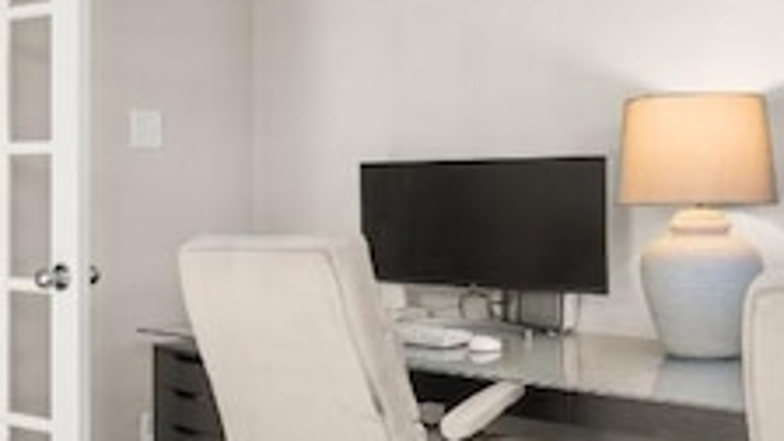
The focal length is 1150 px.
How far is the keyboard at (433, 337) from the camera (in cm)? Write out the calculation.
Edges: (397, 333), (469, 338)
Actual size ≈ 18.3 cm
Apparent size = √((469 - 397)² + (338 - 333)²) = 72 px
Distance = focal length × actual size / apparent size = 1150 × 18.3 / 72 = 292.3 cm
